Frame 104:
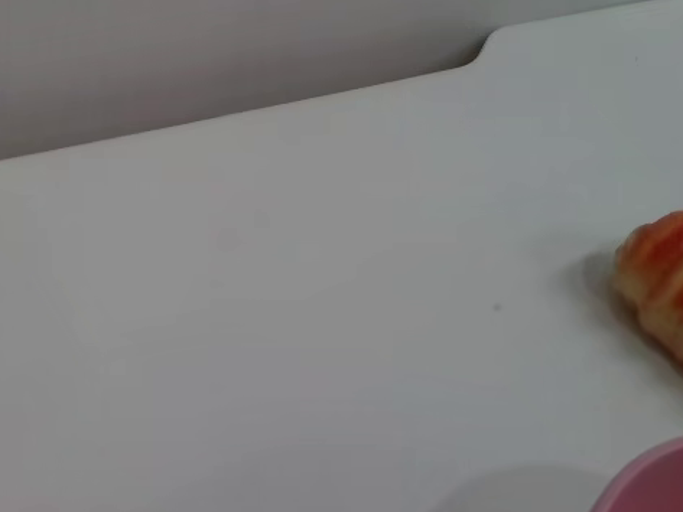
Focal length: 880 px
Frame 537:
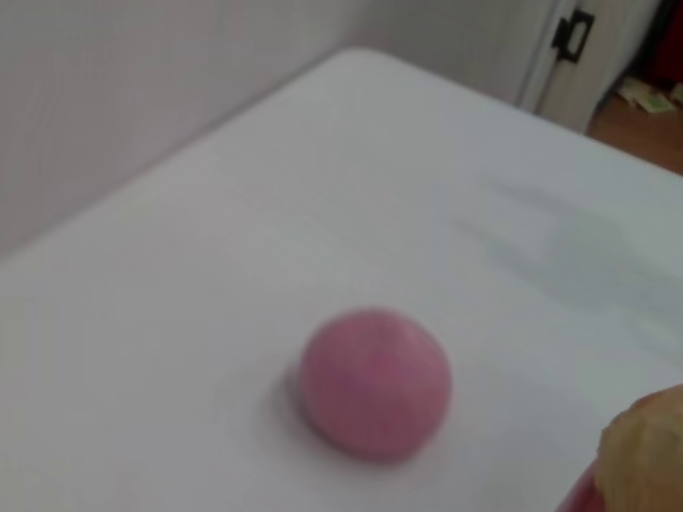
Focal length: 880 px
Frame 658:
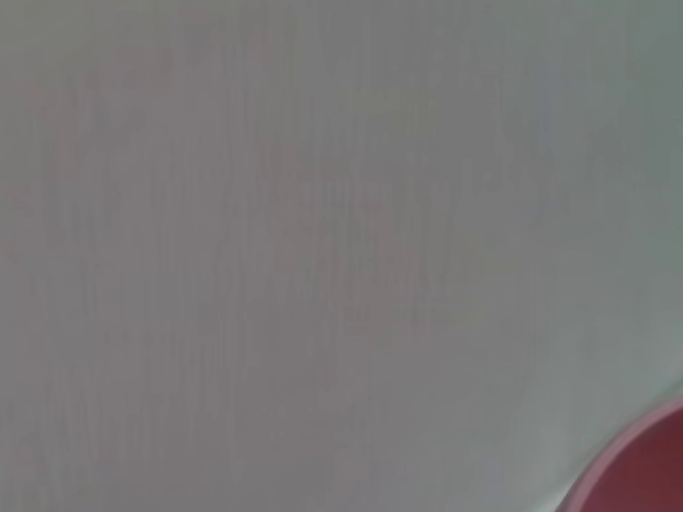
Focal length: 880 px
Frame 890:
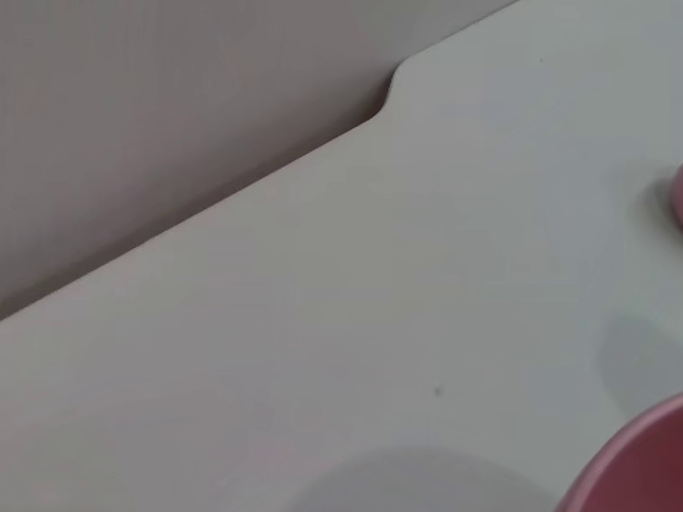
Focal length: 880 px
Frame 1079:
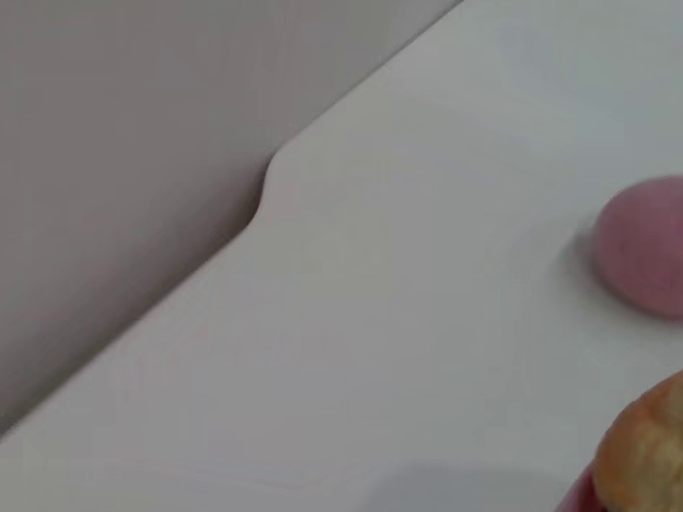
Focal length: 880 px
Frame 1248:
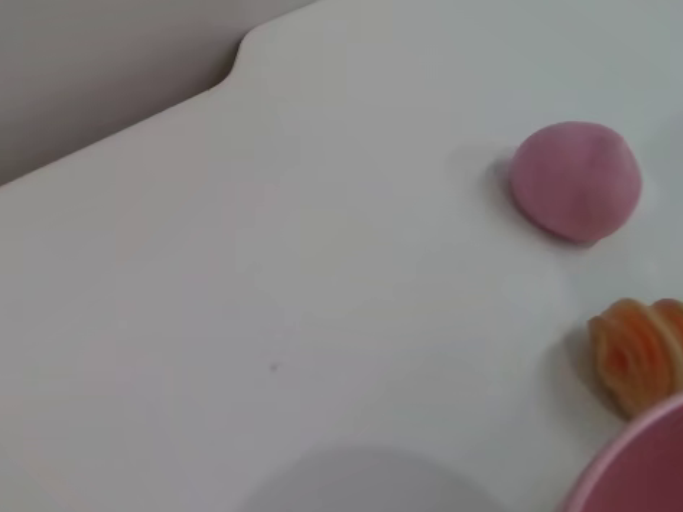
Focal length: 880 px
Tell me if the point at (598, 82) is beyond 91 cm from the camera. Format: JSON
{"value": false}

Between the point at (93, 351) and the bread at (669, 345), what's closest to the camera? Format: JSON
{"value": "point at (93, 351)"}

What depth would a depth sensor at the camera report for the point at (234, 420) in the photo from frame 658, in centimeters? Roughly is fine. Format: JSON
{"value_cm": 31}

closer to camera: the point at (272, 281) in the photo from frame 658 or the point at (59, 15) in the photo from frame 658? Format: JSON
{"value": "point at (59, 15) in the photo from frame 658"}

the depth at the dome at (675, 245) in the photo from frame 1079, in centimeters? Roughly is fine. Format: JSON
{"value_cm": 38}

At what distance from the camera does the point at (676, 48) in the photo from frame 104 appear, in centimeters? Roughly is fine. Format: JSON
{"value_cm": 57}

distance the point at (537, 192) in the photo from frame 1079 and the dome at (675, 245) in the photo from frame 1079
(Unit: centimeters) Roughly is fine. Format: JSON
{"value_cm": 9}

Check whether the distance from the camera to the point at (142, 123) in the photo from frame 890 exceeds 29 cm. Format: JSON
{"value": true}

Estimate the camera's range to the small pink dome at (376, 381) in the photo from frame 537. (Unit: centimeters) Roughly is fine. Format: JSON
{"value_cm": 36}

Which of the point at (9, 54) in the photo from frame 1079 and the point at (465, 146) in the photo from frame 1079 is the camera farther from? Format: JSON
{"value": "point at (465, 146) in the photo from frame 1079"}

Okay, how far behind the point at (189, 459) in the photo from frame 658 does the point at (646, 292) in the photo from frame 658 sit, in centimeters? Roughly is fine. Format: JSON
{"value_cm": 24}

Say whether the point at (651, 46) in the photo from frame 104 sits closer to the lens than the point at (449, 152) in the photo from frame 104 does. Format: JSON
{"value": false}

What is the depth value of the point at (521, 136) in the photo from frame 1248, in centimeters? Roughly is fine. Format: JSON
{"value_cm": 52}

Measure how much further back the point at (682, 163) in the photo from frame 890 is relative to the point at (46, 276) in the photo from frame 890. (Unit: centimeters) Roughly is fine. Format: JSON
{"value_cm": 12}

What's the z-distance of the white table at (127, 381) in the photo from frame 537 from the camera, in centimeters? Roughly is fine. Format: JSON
{"value_cm": 38}

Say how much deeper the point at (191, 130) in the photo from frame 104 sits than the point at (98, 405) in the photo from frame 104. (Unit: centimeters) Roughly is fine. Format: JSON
{"value_cm": 10}

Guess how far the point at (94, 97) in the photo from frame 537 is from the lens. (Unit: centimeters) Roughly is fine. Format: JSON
{"value_cm": 44}

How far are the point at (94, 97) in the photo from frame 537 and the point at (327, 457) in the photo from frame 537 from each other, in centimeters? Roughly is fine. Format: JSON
{"value_cm": 21}

